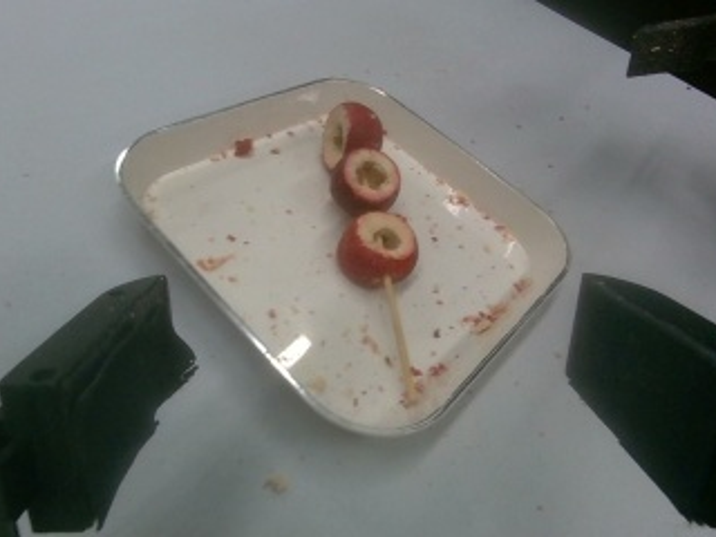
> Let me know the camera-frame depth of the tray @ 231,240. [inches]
~7.3 inches
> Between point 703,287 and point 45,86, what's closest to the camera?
point 45,86
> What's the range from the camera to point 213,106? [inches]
~9.4 inches
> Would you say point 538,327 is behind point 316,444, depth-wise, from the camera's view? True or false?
true
